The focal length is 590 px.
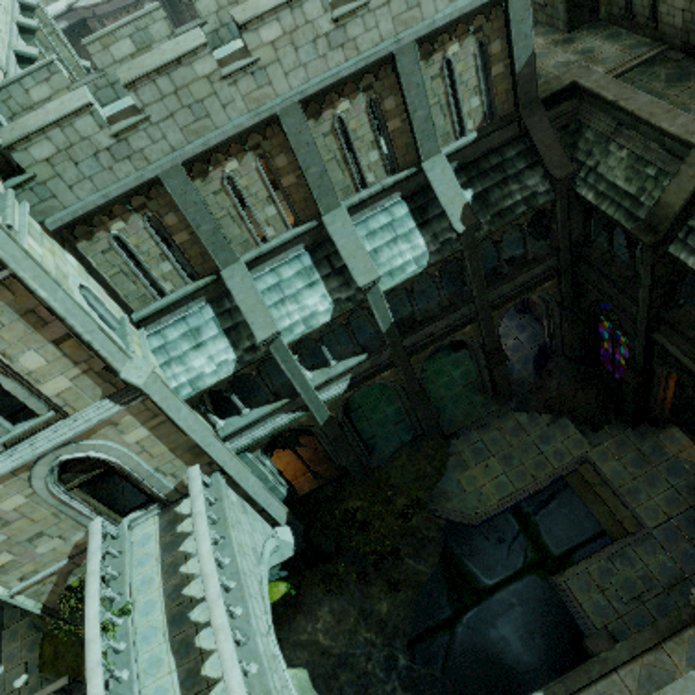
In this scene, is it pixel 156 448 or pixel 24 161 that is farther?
pixel 156 448

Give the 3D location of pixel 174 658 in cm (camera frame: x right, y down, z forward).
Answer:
(-423, 753, 1493)

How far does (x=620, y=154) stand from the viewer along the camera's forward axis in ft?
52.5

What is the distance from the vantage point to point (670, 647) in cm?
1244

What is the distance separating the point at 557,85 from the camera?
16.8 meters

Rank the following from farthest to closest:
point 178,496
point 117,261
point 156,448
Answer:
point 178,496, point 156,448, point 117,261

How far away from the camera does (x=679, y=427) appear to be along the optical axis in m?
21.3

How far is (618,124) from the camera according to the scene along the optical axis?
52.6ft

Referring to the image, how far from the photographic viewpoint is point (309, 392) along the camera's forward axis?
19.1m

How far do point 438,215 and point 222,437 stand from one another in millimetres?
9657

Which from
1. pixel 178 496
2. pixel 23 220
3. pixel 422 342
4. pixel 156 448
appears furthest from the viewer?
pixel 422 342

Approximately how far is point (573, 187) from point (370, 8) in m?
8.10

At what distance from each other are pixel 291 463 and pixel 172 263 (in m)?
11.4

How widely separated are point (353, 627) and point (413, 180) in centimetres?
1490

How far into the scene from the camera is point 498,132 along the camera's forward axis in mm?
16916

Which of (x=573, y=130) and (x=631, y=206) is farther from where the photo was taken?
(x=573, y=130)

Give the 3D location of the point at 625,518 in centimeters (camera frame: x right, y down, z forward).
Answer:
(917, 557, 2006)

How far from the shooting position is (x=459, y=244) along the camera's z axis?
17.4 meters

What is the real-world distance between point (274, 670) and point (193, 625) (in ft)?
7.65

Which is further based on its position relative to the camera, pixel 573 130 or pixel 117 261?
pixel 573 130

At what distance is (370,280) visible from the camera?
53.7ft

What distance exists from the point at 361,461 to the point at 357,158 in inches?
452

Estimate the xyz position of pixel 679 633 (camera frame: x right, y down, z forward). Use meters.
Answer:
(6.74, 5.76, 12.53)
